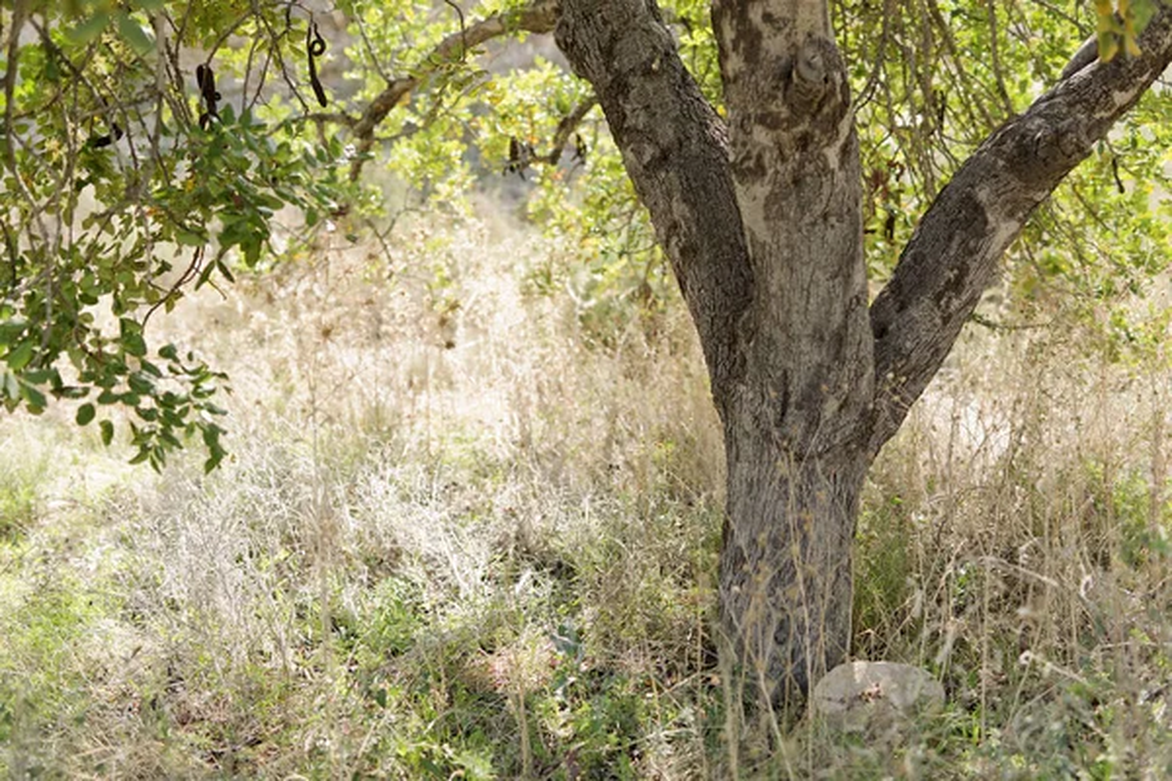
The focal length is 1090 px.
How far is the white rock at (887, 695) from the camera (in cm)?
264.6
